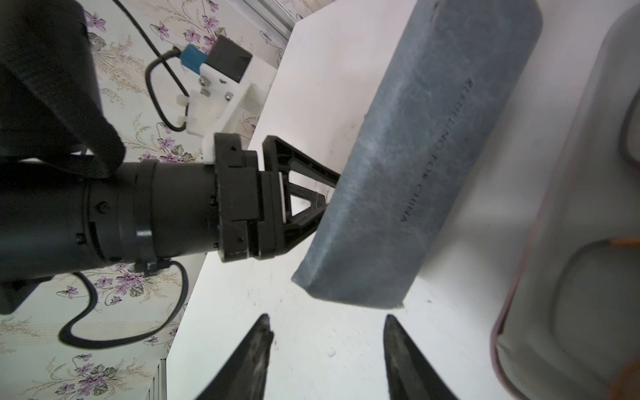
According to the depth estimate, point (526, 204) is 11.2 cm from the camera.
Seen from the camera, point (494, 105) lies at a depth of 10.9 cm.
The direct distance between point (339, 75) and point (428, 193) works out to 20.7 cm.
